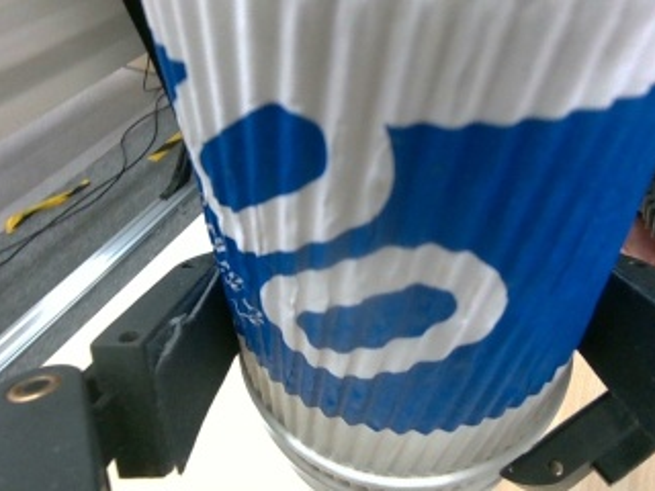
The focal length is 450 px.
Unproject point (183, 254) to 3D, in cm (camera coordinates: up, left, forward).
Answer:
(-1.0, 16.0, 51.3)

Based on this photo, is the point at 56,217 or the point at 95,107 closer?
the point at 56,217

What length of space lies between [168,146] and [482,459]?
74.04 inches

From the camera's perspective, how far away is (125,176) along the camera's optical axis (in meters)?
1.67

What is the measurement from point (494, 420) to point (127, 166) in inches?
71.97

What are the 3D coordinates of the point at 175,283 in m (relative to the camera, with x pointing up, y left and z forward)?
(-0.007, 0.027, 0.083)

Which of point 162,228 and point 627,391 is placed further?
point 162,228

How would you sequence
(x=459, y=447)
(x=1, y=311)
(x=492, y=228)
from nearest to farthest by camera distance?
(x=492, y=228) < (x=459, y=447) < (x=1, y=311)

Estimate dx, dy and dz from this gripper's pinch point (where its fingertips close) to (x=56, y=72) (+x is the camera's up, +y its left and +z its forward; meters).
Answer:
(0.560, 0.881, 1.374)

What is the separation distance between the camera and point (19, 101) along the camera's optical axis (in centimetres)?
143.1

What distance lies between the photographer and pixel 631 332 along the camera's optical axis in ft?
0.24

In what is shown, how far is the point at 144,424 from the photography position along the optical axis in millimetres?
70

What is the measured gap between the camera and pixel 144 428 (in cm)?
7.1

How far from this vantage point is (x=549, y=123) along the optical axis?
3.9cm

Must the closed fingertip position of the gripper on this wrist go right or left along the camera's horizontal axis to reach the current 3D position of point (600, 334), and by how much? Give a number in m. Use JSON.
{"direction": "right", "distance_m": 0.033}

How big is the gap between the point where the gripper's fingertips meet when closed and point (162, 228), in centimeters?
149.1

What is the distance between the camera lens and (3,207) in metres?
1.58

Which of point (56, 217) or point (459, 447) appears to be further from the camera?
point (56, 217)

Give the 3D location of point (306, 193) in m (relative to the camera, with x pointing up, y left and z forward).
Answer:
(0.006, 0.002, 0.047)

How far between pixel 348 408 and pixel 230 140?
0.04 meters

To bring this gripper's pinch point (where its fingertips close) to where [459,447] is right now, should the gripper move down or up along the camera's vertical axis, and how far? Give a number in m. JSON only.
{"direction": "down", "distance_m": 0.025}

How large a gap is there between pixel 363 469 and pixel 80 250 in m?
1.55

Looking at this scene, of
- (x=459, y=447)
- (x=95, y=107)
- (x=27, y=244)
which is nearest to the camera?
(x=459, y=447)

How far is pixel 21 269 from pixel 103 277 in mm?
256

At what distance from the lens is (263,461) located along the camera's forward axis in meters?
0.36

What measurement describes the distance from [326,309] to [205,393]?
39mm

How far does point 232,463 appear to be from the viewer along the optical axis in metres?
0.36
